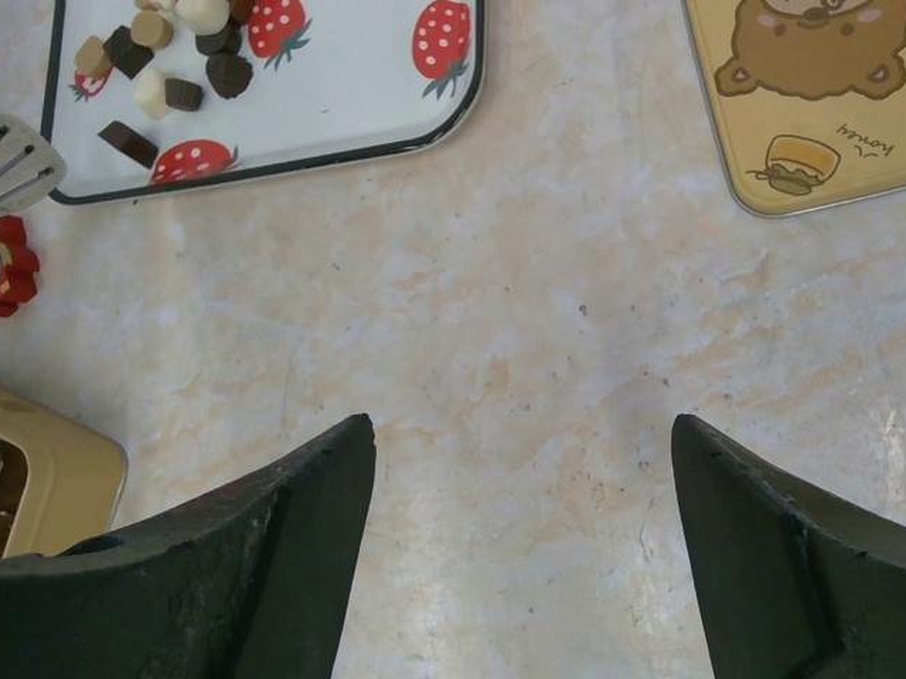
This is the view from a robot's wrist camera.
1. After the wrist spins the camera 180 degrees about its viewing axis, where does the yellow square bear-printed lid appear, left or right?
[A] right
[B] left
B
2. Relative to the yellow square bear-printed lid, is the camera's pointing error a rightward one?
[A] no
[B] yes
A
